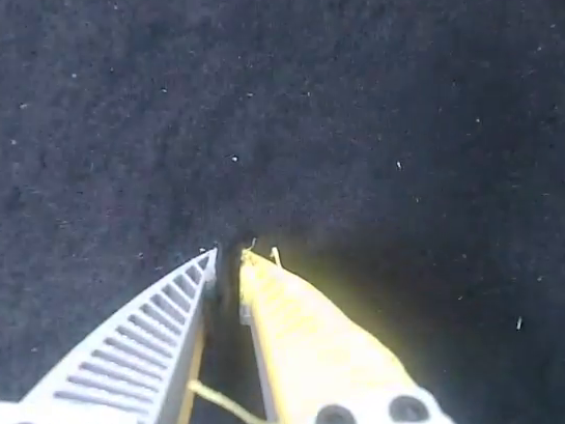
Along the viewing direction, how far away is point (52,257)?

approximately 0.140 metres

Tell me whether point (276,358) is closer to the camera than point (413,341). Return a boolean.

true

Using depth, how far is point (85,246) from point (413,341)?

approximately 0.103 metres

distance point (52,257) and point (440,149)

approximately 0.123 metres

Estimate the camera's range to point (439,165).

approximately 0.148 metres

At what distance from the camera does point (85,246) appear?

approximately 0.141 metres

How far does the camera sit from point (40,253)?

approximately 0.140 metres

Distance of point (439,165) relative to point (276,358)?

approximately 0.085 metres

